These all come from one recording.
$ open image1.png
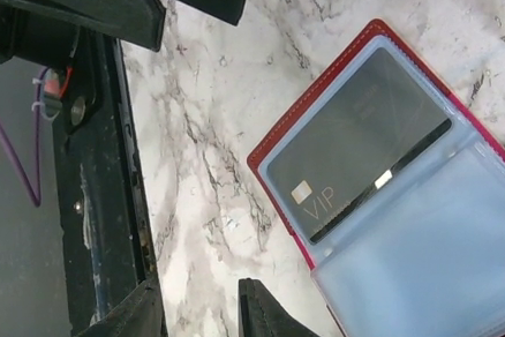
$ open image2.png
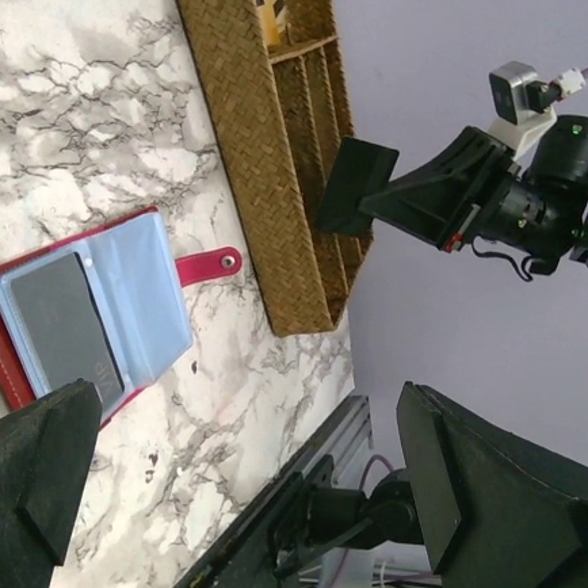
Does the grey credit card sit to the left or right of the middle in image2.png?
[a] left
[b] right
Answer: [a]
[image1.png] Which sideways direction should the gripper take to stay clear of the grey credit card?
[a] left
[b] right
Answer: [a]
